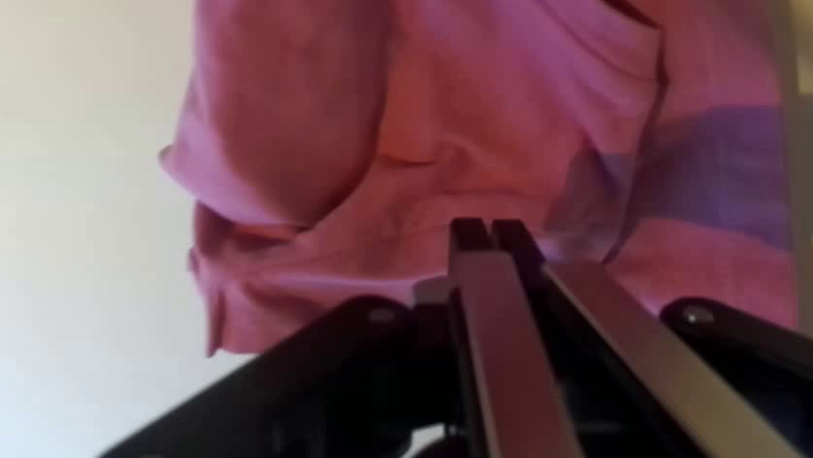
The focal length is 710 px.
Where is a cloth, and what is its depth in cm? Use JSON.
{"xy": [454, 68], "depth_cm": 21.2}
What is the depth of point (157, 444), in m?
0.09
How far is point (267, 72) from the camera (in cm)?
20.6
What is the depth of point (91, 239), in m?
0.34
